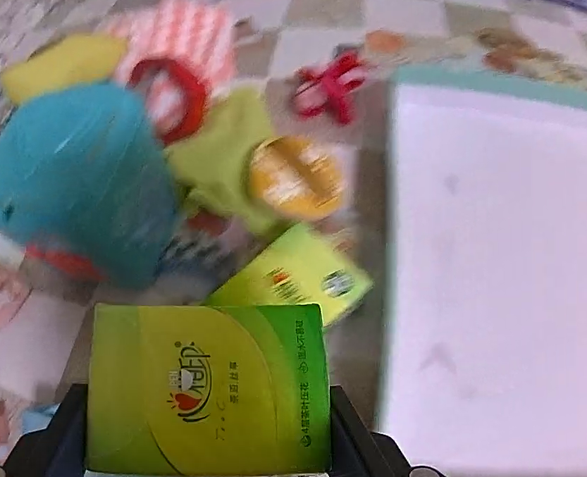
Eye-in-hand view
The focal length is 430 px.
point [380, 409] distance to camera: 153 mm
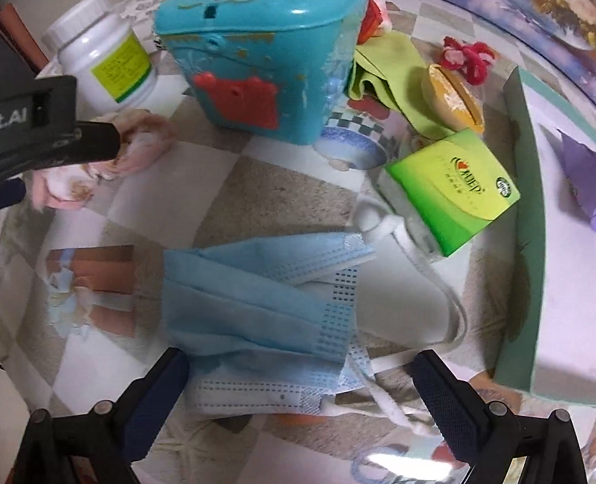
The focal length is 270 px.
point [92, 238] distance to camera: 132 mm
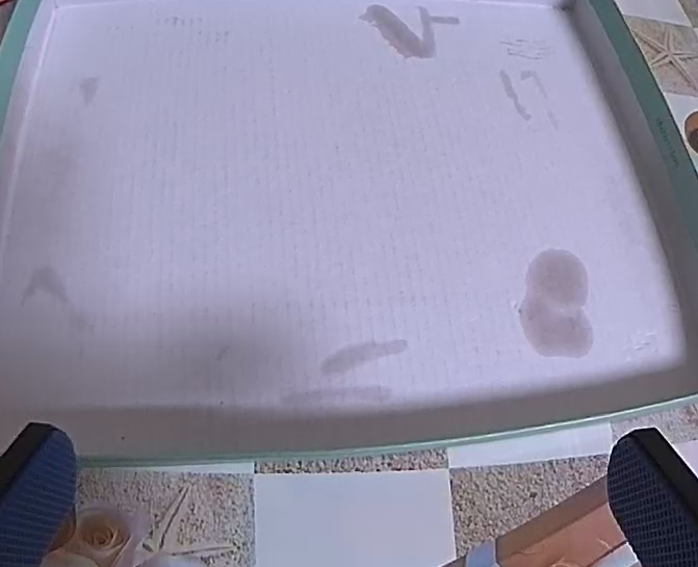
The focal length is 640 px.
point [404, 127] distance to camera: 269 mm
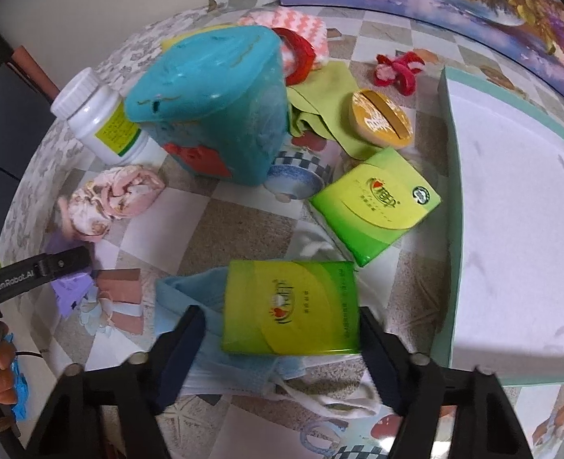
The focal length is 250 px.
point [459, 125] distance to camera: 152 mm
